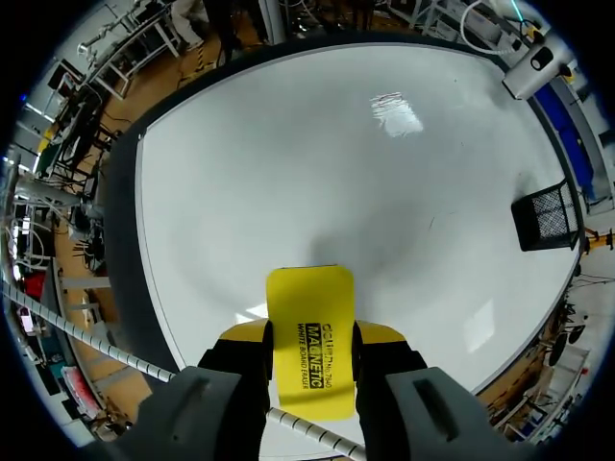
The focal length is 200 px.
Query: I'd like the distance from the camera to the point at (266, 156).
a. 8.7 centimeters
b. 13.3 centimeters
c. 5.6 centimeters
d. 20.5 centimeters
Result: d.
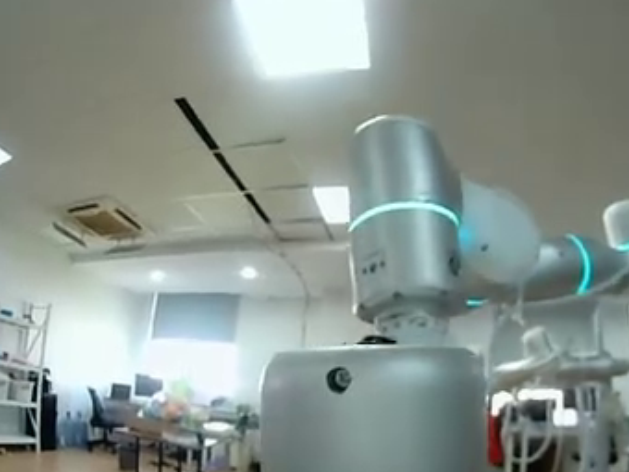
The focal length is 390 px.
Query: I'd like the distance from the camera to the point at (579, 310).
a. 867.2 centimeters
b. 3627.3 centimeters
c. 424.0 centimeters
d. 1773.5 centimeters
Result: c.
